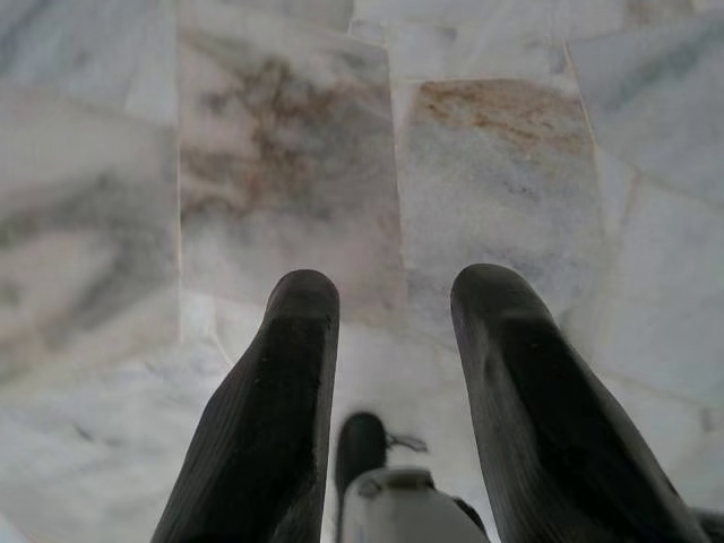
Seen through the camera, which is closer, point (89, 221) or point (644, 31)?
point (89, 221)

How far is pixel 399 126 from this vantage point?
0.687 meters

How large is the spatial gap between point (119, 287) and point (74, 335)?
0.087 meters

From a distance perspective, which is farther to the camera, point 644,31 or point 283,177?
point 644,31

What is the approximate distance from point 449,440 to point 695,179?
573 mm

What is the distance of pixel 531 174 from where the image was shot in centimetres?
69.9

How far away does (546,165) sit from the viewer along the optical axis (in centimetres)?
70.4

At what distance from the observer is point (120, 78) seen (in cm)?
66.7

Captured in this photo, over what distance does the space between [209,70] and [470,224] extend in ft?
1.469

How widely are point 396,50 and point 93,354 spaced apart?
622mm

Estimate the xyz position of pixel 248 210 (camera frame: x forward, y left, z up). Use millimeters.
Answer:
(652, 170, 85)

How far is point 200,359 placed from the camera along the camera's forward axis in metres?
0.627

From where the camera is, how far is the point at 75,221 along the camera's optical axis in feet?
2.087

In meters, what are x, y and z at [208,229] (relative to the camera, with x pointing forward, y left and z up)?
(0.644, 0.225, 0.059)

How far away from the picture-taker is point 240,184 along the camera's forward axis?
0.655m

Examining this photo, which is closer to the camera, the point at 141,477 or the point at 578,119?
the point at 141,477

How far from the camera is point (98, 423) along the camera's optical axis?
0.613 m

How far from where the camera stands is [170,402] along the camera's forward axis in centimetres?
62.1

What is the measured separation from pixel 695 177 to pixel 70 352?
0.976 meters

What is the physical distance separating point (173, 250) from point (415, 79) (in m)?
0.438

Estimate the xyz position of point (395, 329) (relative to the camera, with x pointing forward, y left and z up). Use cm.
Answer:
(64.9, -3.9, -8.3)
